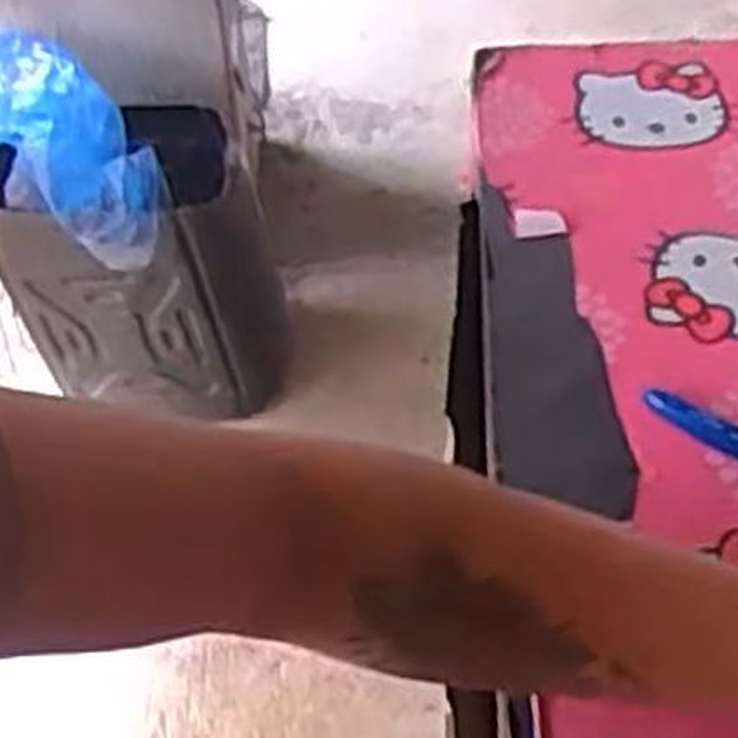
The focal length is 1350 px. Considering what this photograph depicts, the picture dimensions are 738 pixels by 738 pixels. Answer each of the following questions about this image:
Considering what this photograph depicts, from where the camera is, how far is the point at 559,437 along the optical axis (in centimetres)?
60.5

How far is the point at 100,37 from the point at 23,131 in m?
0.190

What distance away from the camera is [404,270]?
1.959 m

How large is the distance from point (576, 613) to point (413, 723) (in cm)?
106.0

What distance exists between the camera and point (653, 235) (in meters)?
0.676

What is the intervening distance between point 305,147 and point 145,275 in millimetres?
736

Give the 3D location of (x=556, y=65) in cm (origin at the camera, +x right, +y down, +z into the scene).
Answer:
(10.6, -17.2, 77.2)

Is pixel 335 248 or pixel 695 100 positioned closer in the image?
pixel 695 100

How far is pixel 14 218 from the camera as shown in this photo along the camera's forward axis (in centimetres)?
152.9

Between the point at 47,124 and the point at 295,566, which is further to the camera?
the point at 47,124

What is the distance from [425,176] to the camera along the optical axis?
2175 mm

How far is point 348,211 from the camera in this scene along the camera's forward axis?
201.5 centimetres

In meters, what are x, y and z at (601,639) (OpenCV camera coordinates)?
(0.076, 0.089, 0.444)

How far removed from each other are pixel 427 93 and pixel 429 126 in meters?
0.106

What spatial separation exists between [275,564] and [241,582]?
0.013 meters

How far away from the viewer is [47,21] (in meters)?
1.619

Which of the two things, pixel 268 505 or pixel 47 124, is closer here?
pixel 268 505

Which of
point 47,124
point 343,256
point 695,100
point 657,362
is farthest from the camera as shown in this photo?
point 343,256

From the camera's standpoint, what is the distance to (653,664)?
44.6 cm

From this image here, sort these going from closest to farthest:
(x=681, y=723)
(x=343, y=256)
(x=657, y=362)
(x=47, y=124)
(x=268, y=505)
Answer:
(x=268, y=505) → (x=681, y=723) → (x=657, y=362) → (x=47, y=124) → (x=343, y=256)

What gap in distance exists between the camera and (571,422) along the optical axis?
60.9 centimetres

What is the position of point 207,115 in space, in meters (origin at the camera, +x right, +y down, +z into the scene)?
(-0.195, -0.305, 1.631)

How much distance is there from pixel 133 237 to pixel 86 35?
0.310 meters
